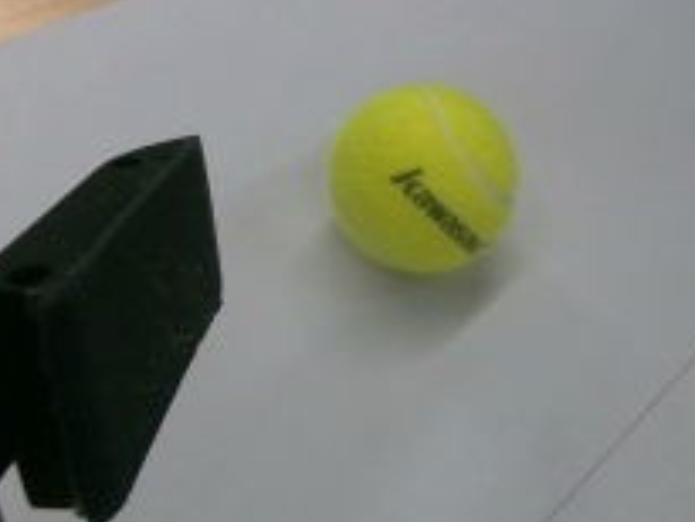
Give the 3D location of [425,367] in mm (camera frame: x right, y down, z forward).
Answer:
(27, 36, 251)

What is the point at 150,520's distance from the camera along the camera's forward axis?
220mm

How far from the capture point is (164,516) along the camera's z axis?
221 millimetres

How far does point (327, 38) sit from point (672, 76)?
17.7 centimetres

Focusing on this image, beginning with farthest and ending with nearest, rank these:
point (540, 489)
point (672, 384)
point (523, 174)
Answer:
point (523, 174) → point (672, 384) → point (540, 489)

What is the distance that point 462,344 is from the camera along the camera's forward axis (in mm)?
257

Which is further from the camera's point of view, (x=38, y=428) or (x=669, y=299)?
(x=669, y=299)

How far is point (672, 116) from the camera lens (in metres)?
0.339

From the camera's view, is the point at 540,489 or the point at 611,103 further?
the point at 611,103

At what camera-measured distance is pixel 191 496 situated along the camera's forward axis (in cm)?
22.4

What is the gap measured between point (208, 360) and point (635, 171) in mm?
198

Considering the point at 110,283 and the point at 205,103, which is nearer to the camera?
the point at 110,283

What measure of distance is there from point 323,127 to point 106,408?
0.254 meters

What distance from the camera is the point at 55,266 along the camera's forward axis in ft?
0.248

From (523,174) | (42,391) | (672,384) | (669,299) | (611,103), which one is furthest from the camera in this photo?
(611,103)

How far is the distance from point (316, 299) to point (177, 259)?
0.568 feet

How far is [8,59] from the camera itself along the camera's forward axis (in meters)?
0.342

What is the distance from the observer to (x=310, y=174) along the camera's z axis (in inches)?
12.00

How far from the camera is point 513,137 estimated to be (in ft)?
1.060

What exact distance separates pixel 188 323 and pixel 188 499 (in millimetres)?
143

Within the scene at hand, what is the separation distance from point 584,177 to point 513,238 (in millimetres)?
51

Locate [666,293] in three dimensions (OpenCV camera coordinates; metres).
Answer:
(0.125, 0.013, 0.274)

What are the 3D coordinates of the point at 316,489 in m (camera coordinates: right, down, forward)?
(-0.008, 0.069, 0.226)
